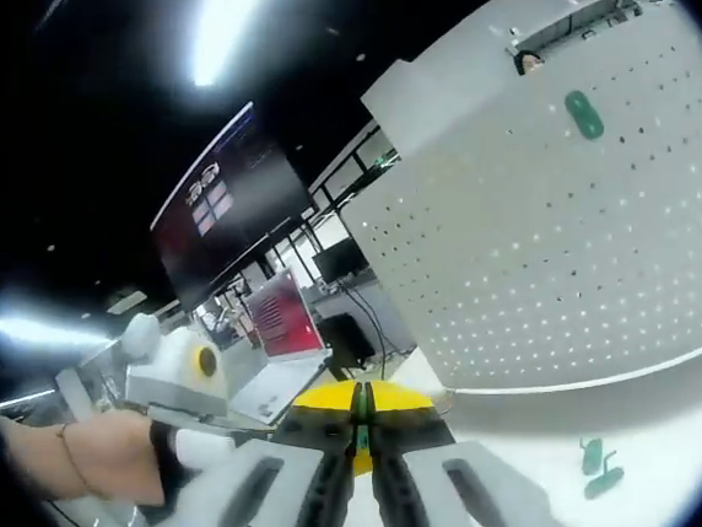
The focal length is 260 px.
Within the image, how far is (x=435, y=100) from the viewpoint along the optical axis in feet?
7.222

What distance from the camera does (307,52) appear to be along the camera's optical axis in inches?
65.05

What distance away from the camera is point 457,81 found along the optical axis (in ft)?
6.523

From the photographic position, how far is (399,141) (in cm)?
262.7

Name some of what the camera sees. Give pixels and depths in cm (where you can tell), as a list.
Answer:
- mounted hook (586,114)
- loose hooks (592,457)
- plate (540,240): 20.7 cm

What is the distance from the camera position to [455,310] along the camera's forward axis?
321 mm

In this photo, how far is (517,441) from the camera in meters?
0.220

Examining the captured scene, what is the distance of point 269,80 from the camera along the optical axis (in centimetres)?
181.2

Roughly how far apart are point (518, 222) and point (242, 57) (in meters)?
2.184

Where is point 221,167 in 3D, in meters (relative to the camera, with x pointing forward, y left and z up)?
(0.584, 0.339, 0.247)

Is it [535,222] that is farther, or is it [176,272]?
[176,272]

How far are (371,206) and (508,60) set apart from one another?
8.646 ft

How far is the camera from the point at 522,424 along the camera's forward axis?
24.0 centimetres

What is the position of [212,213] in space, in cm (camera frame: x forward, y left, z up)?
(61.7, 37.1, 13.3)

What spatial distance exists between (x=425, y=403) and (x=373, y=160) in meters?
4.103

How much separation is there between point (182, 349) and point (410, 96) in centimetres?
295.7

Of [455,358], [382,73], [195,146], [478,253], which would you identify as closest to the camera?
[478,253]

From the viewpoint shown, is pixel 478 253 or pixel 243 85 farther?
pixel 243 85
